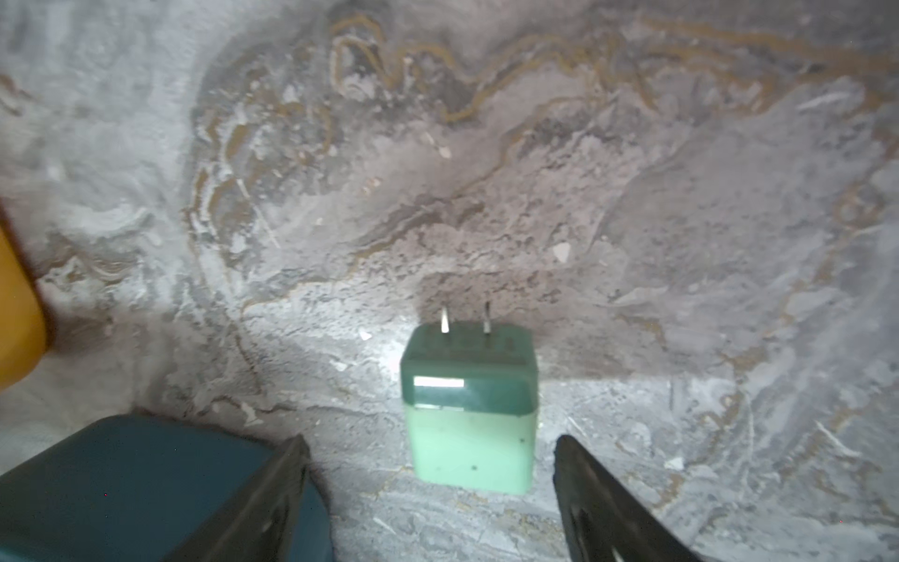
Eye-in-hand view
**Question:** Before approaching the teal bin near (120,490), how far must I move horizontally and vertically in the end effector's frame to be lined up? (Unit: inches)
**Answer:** 5.0 left, then 1.6 down

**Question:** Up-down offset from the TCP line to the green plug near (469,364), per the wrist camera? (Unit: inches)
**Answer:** 1.0 up

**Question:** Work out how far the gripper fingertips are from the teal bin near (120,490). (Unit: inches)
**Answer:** 5.2

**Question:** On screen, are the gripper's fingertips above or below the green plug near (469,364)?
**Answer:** below

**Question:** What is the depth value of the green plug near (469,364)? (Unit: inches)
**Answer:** 3.6

